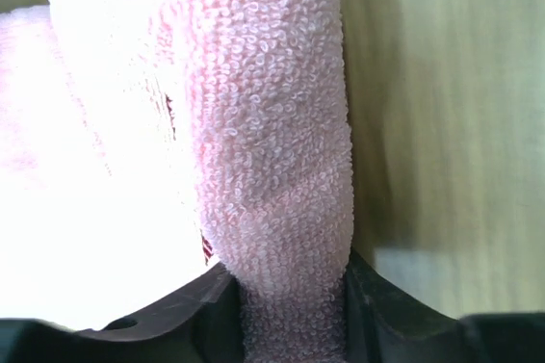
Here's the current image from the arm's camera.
The pink towel at (x=251, y=41) within 0.043m of the fingers' ends?
no
